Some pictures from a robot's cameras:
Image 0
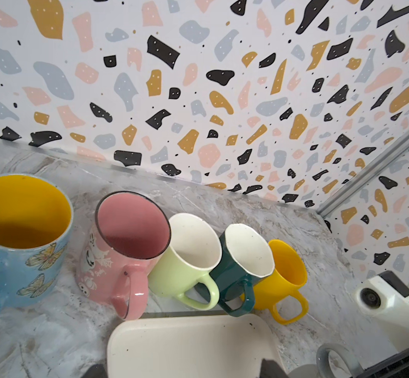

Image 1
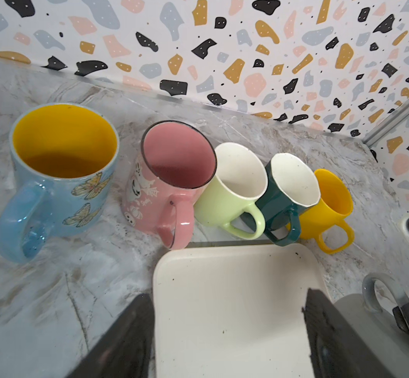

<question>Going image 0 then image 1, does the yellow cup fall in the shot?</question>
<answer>no</answer>
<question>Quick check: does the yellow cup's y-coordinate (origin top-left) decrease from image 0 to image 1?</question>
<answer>yes</answer>
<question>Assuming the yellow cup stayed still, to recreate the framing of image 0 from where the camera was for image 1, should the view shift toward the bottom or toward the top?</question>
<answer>toward the top</answer>
